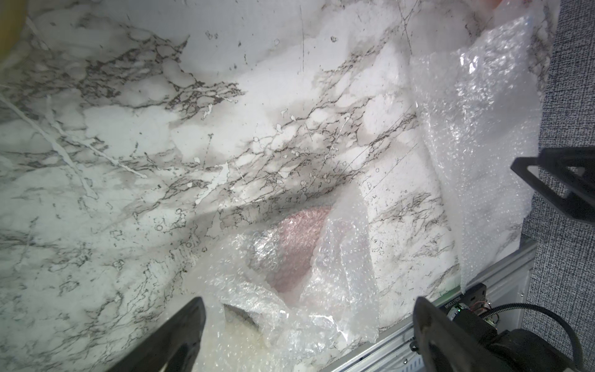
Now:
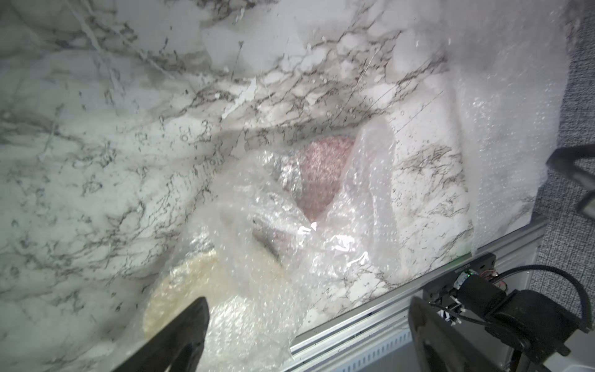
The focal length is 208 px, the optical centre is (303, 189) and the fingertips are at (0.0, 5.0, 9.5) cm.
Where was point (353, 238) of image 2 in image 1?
[327, 317]
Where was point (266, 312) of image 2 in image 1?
out of view
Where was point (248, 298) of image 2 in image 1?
out of view
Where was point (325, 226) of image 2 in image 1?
[299, 305]
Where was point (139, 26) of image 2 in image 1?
[109, 136]
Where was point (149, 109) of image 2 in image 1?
[123, 208]
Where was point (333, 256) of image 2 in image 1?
[309, 334]
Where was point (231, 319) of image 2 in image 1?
out of view
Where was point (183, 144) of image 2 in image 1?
[158, 233]
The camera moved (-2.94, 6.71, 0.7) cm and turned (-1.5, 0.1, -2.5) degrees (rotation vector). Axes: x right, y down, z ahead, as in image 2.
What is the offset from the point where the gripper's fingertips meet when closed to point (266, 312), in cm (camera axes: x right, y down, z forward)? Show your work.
Same point in image 1: out of view, so can't triangulate
Estimated depth ≈ 21.2 cm
Right of the camera ≈ -3.8 cm
Down from the camera ≈ 11.6 cm
From the fingertips = (right, down, depth) - fingertips = (-3.8, 11.6, 21.2) - (0.0, 5.0, 9.5) = (-3.8, 6.6, 11.7) cm
Between the fingers? no
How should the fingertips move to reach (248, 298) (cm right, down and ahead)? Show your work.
Same point in image 1: out of view, so can't triangulate
Estimated depth ≈ 20.1 cm
Right of the camera ≈ -5.3 cm
Down from the camera ≈ 9.9 cm
From the fingertips = (right, down, depth) - fingertips = (-5.3, 9.9, 20.1) - (0.0, 5.0, 9.5) = (-5.3, 4.9, 10.6) cm
Between the fingers? no
